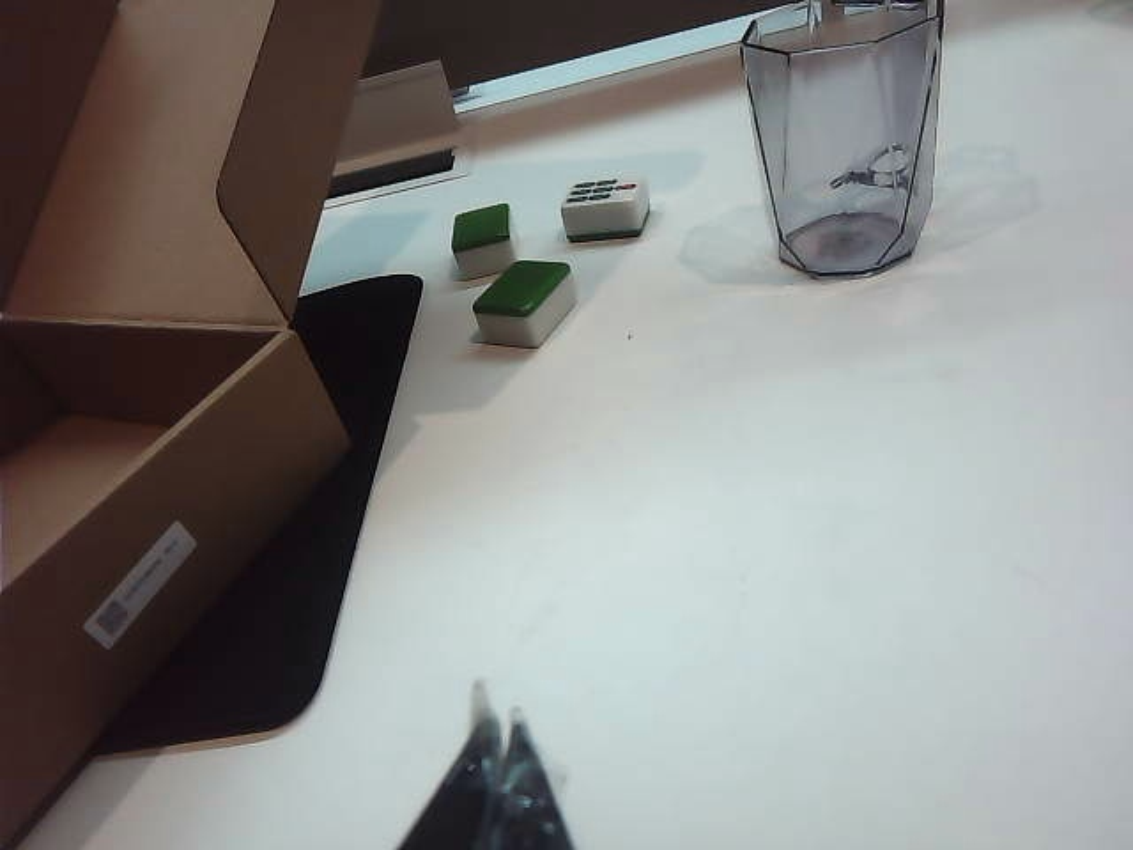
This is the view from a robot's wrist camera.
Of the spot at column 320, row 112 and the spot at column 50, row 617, the spot at column 320, row 112 is higher.
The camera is 7.7 inches above the table.
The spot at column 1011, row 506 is 0.0 inches above the table.
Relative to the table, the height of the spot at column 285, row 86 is 5.5 inches.
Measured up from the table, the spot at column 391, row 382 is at 0.0 inches.
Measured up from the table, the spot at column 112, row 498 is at 2.4 inches.
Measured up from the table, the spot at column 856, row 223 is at 1.0 inches.
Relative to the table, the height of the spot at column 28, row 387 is 1.0 inches.
